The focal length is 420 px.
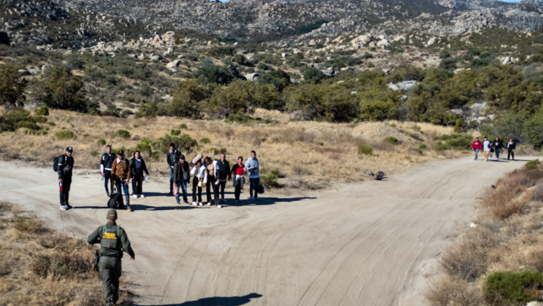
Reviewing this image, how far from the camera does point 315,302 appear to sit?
8.28 m

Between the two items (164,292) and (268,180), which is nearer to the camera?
(164,292)

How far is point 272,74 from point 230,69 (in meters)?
7.21

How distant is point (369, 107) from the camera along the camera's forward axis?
48009mm

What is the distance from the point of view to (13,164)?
64.0 feet

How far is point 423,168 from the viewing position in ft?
86.7

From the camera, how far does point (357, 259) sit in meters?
10.6

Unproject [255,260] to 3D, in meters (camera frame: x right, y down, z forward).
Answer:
(-0.41, 2.65, 10.28)

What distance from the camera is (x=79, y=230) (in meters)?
11.8

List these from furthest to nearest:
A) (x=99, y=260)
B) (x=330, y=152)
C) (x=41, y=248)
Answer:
(x=330, y=152)
(x=41, y=248)
(x=99, y=260)

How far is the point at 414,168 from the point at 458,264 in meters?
17.4

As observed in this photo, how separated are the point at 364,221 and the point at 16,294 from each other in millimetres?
10188

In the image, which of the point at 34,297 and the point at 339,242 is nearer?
the point at 34,297

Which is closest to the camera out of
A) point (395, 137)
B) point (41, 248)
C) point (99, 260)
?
point (99, 260)

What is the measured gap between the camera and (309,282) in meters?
9.14

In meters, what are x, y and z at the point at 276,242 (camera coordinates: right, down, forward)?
(0.13, 2.49, 11.67)

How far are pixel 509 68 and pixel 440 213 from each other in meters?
46.7

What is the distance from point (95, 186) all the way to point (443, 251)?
12819 millimetres

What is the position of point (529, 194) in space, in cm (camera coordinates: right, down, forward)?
(993, 160, 1617)

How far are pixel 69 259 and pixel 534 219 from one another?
44.0 ft

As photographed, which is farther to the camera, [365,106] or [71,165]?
[365,106]

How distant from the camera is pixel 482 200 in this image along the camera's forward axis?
17794mm

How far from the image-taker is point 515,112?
43.3 meters
